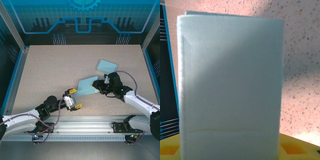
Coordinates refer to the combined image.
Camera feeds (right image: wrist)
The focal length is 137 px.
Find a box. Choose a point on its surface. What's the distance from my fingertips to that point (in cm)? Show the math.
Where the fingertips would meet: at (228, 136), depth ≈ 9.3 cm
Box: at (229, 80), depth ≈ 5.3 cm
Forward = object depth - fingertip depth = 5.3 - 9.3 = -4.0 cm
Right of the fingertips ≈ 0.0 cm
Down from the fingertips ≈ -3.6 cm
Distance = √(forward² + right² + down²) = √((-4.0)² + 0.0² + (-3.6)²) = 5.4 cm
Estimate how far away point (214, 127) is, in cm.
5.4
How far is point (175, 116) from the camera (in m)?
0.738
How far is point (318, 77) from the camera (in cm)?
15.5
